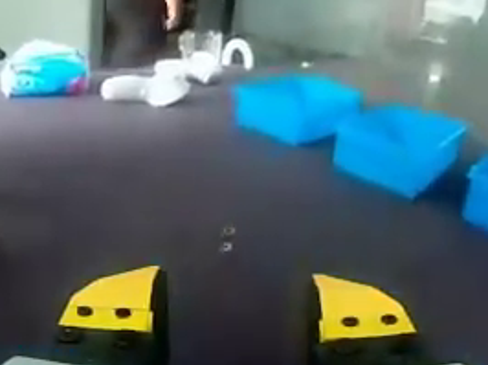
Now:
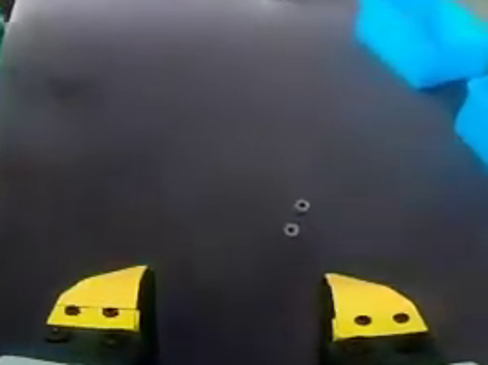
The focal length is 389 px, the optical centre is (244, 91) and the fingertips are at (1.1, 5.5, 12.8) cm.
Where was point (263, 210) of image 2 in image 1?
[198, 242]
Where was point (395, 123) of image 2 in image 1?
[284, 170]
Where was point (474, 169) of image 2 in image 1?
[359, 187]
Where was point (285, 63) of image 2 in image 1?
[185, 148]
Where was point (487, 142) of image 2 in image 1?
[364, 164]
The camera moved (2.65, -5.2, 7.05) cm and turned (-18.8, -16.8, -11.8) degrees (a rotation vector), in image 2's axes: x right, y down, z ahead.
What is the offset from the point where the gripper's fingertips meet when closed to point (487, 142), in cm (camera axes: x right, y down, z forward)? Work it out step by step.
Same point in image 1: (364, 164)
Lens distortion: large, but it has little effect on this depth
Corrected for the turn = (364, 164) rotated by (18.8, 16.8, 11.8) degrees = (495, 75)
Disparity in y = 75 − 142 = -67 px
Pixels from centre = 75 − 91 = -16 px
Depth = (focal length × move down − pixels from centre × move ahead) ÷ disparity = (389 × (-5.2) − (-16) × 7.05) ÷ (-67) = (-2022.8 − (-112.8)) ÷ (-67) = -1910 ÷ (-67) = 28.5 cm
Right of the camera ≈ 20.8 cm
Down from the camera ≈ 4.4 cm
From the fingertips = (right, down, depth) − fingertips = (20.8, 4.4, 28.5) − (1.1, 5.5, 12.8) = (19.7, -1.1, 15.7) cm
Would closing now pinch that exact spot? no
